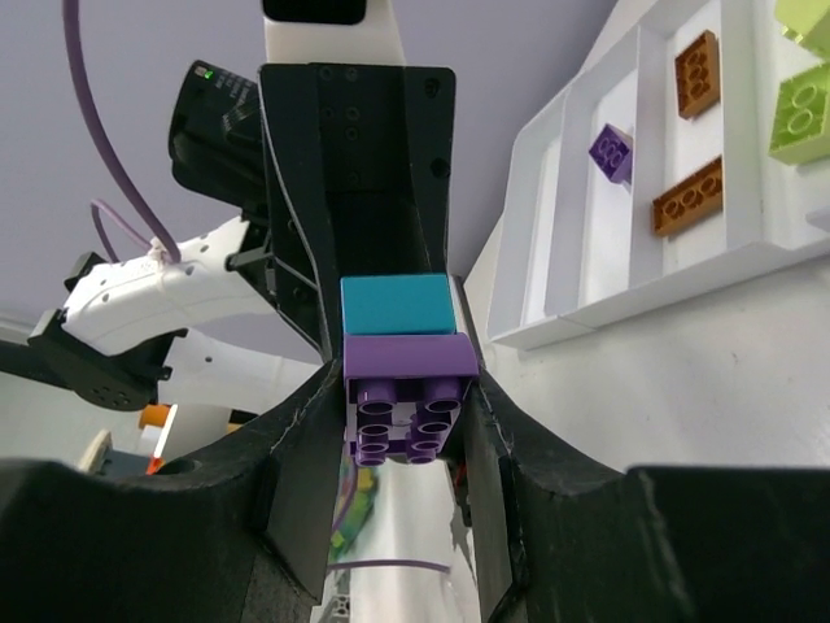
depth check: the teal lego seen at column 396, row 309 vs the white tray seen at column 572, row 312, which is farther the white tray
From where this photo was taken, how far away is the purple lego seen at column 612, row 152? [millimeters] 453 millimeters
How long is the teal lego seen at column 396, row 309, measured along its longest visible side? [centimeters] 3.0 centimeters
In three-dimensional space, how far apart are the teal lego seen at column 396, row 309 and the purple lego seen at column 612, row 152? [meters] 0.386 meters
